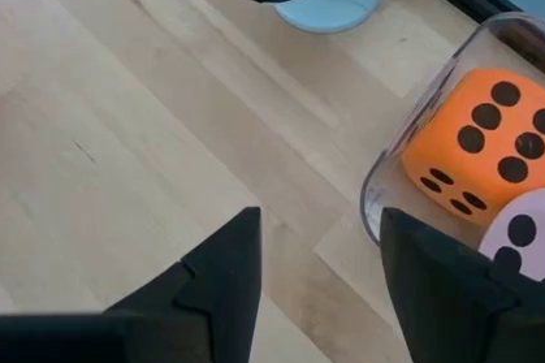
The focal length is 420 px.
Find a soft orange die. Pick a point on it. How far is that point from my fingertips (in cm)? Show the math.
Where the fingertips would meet: at (327, 228), depth ≈ 10.9 cm
Soft orange die: at (489, 151), depth ≈ 25.3 cm
Forward = object depth − fingertip depth = 25.3 − 10.9 = 14.4 cm
Right of the fingertips ≈ 11.2 cm
Down from the fingertips ≈ -2.2 cm
Total distance = √(forward² + right² + down²) = √(14.4² + 11.2² + (-2.2)²) = 18.4 cm
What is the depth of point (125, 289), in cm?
32.5
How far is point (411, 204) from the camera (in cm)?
33.2
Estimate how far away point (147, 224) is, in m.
0.337
